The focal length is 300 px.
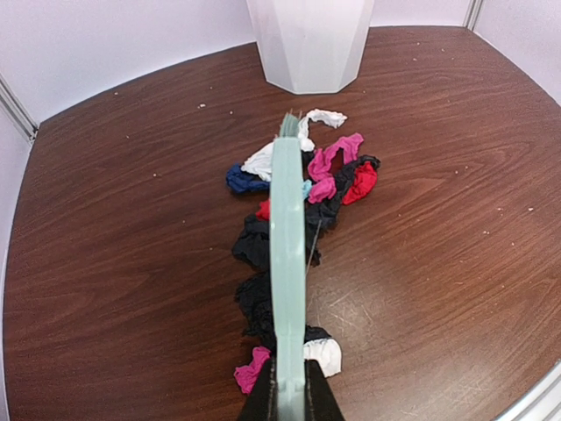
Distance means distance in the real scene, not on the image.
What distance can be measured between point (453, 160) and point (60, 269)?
0.533 metres

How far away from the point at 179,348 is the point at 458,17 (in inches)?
38.53

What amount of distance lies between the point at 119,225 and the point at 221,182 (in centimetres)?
13.8

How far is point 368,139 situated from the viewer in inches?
14.72

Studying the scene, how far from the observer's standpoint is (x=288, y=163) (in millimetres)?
96

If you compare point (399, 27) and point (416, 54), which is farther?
point (399, 27)

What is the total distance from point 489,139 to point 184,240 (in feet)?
1.498

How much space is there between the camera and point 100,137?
408 mm

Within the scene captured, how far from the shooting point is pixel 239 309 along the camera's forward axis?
0.269 metres

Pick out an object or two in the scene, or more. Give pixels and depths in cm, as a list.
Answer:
- mint-green brush (286, 254): 8.3 cm
- paper scraps (326, 180): 31.5 cm

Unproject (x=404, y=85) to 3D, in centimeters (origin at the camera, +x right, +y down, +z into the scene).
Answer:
(19.8, -22.8, 44.1)

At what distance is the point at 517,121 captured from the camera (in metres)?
0.403

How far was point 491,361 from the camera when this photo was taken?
0.740 ft

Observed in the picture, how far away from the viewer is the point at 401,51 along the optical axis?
0.507 metres

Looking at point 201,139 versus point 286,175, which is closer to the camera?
point 286,175

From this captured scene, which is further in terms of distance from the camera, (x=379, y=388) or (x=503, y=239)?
(x=503, y=239)

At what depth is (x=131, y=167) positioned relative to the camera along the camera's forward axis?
367mm

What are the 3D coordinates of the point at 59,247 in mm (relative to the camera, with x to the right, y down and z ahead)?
(-301, 37, 307)
